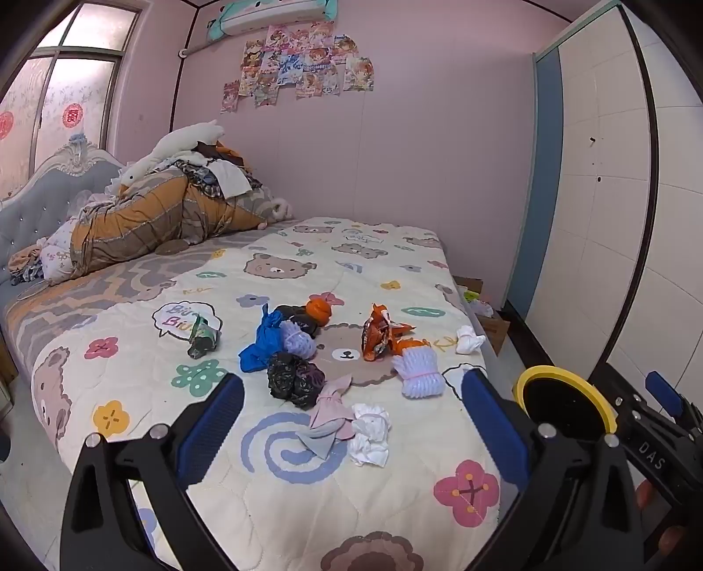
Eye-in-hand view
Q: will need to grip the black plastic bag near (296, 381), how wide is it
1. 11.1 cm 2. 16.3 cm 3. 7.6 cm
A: 3.
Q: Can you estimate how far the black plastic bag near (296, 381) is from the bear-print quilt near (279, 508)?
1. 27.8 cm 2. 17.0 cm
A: 2.
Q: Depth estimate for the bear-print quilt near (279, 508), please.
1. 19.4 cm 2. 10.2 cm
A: 1.
